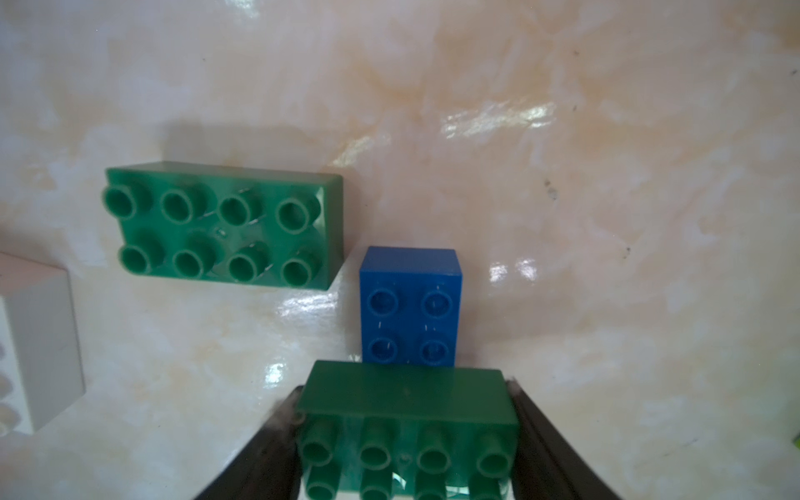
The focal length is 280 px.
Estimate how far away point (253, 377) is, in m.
0.117
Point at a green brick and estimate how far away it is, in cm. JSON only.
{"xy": [406, 436], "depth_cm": 7.9}
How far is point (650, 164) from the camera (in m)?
0.086
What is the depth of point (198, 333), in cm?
11.1
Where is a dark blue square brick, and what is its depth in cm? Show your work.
Position in the image: (411, 307)
Edge pixels: (360, 304), (459, 308)
Span in pixels = √((459 − 360)² + (308 − 304)²) = 99 px
Actual span ≈ 3.0 cm
Depth = focal length × actual span ÷ span in pixels = 280 × 3.0 ÷ 99 = 8.5 cm
